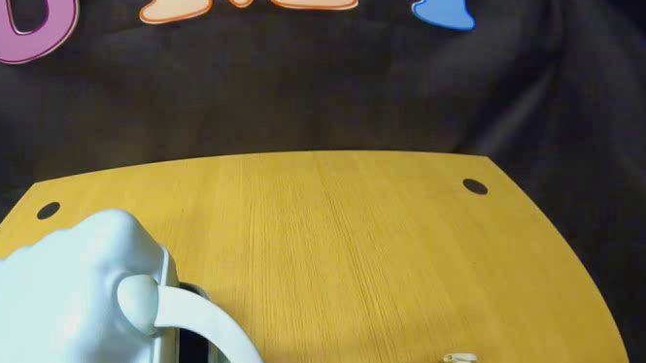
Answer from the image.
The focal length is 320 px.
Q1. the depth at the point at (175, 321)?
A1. 11.1 centimetres

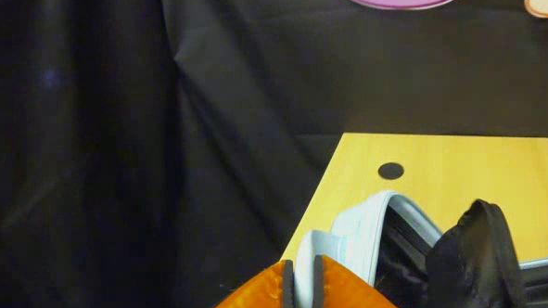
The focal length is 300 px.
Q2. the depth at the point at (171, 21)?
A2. 61.6 centimetres

